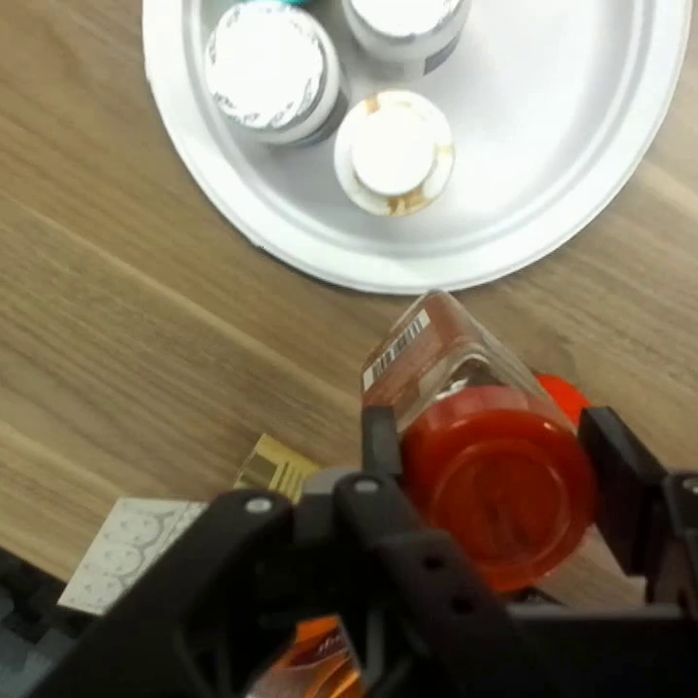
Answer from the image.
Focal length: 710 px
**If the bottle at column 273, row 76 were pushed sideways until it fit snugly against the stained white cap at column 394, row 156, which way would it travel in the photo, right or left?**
right

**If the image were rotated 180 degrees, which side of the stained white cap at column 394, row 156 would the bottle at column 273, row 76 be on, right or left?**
right

